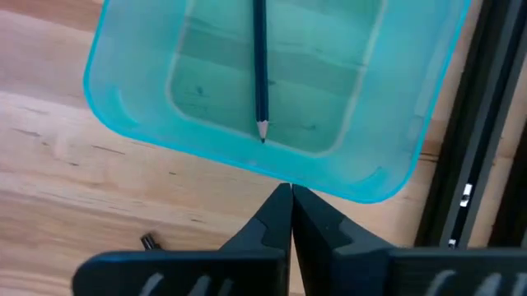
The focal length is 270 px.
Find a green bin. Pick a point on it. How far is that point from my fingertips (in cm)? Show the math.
Where the fingertips would meet: at (294, 193), depth ≈ 10.9 cm
Green bin: at (246, 82), depth ≈ 16.4 cm
Ahead = object depth − fingertip depth = 16.4 − 10.9 = 5.5 cm
Right of the fingertips ≈ -2.4 cm
Down from the fingertips ≈ -5.9 cm
Distance = √(ahead² + right² + down²) = √(5.5² + (-2.4)² + (-5.9)²) = 8.4 cm
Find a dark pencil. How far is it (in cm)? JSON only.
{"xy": [259, 67], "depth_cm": 16.3}
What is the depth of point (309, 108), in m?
0.17
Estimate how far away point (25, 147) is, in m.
0.15
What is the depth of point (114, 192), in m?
0.16
